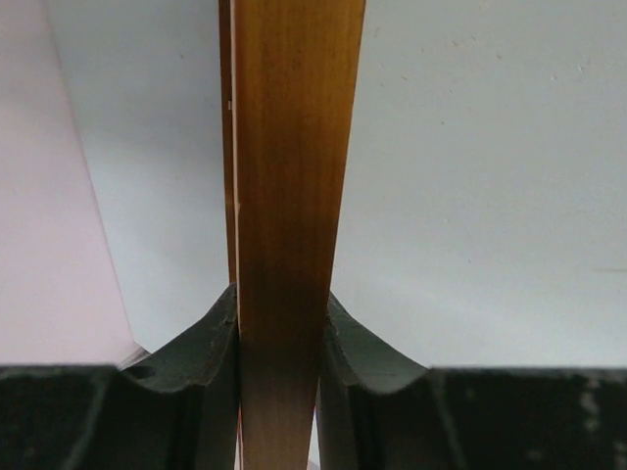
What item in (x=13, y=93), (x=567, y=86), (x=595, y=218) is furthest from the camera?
(x=13, y=93)

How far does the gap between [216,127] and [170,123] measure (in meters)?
0.072

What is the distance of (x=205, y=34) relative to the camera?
377mm

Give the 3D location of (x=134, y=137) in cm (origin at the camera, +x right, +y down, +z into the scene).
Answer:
(-22.4, -12.2, 51.3)

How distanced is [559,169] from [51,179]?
607 millimetres

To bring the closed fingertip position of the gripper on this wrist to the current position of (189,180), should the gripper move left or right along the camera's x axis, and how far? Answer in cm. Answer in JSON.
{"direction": "left", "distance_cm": 13.5}

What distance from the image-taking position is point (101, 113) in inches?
20.99

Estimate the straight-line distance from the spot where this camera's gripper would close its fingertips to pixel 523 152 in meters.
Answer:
0.210

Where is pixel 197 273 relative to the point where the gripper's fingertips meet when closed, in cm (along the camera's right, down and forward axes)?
(-14.6, 3.3, 41.2)

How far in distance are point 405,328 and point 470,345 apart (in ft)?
0.192

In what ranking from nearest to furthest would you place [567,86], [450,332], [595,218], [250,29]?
[250,29] → [567,86] → [595,218] → [450,332]

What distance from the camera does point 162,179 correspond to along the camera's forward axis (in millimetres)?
518

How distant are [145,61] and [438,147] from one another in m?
0.327

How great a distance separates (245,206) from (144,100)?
0.459m

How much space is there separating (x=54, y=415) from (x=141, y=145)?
0.535 meters

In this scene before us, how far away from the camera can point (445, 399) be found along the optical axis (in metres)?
0.033

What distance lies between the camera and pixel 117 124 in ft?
1.718

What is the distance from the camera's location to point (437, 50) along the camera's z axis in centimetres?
28.1

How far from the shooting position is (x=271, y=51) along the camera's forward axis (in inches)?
2.56

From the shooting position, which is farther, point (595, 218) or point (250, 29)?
point (595, 218)

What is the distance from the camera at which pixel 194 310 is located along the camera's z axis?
0.607 metres

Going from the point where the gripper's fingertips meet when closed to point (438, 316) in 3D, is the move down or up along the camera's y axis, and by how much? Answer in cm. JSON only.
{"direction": "down", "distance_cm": 5.2}

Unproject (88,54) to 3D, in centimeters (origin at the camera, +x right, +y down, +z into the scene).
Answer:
(-27.5, -22.1, 49.6)

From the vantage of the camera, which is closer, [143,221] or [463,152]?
[463,152]

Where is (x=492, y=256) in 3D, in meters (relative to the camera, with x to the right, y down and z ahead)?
(0.132, 0.016, 0.321)

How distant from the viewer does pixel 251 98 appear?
6.8 centimetres

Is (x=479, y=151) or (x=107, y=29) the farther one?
(x=107, y=29)
